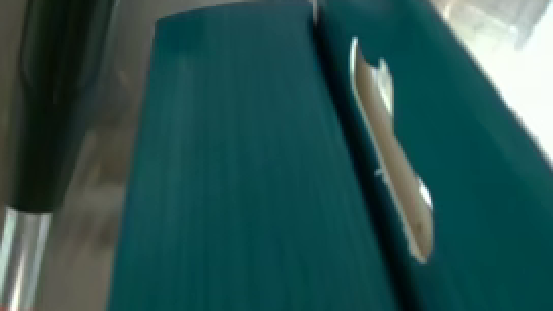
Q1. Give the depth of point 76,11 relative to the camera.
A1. Around 125 mm.

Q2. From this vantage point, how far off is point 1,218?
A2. Around 153 mm.

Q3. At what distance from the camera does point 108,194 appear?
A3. Around 153 mm.

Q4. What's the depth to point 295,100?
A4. Around 69 mm.

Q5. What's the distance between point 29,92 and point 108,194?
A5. Around 31 mm.

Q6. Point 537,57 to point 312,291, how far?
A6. Around 116 mm.

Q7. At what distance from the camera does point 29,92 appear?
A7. Around 133 mm.

